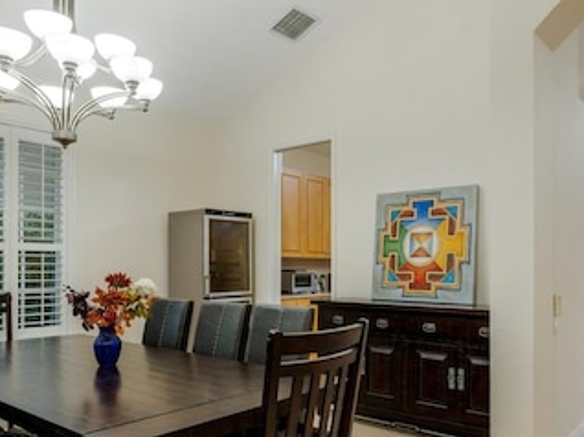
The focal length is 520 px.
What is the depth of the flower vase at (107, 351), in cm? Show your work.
Endpoints: (107, 327), (107, 371)
True size ≈ 20.6 cm
Apparent size = 371 - 327 = 44 px
Depth = focal length * true size / apparent size = 520 * 20.6 / 44 = 243.5 cm
